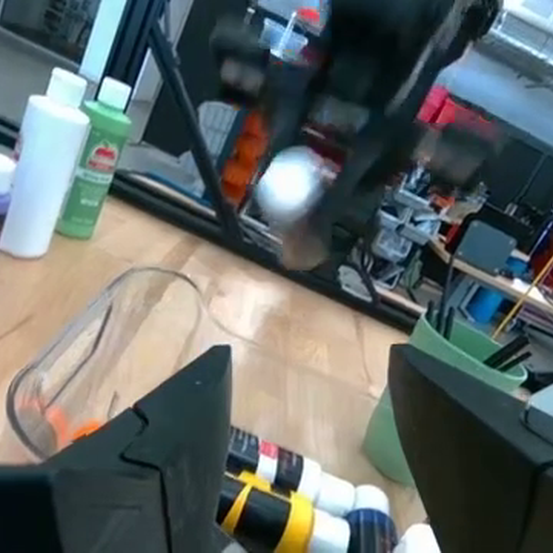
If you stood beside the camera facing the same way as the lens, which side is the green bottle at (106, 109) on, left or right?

Left

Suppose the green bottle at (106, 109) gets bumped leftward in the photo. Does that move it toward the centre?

No

